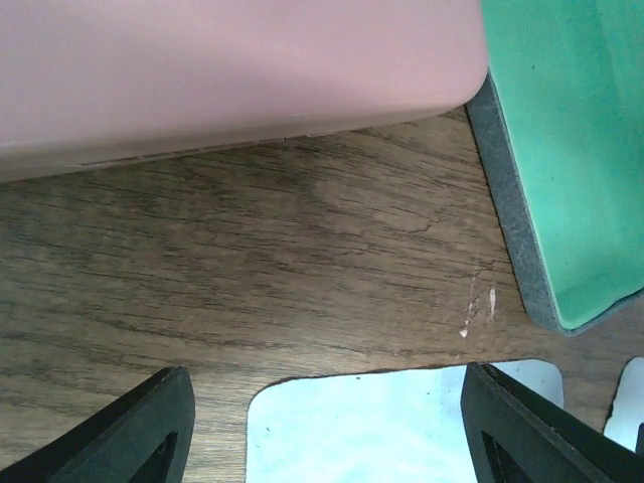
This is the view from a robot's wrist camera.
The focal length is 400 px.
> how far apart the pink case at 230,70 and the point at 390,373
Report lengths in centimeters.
That's roughly 11.2 centimeters.
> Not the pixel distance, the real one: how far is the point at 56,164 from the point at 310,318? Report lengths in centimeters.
Just about 8.5 centimeters.
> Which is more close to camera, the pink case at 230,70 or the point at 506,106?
The pink case at 230,70 is closer to the camera.
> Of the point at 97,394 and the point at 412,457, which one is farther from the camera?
That would be the point at 412,457.
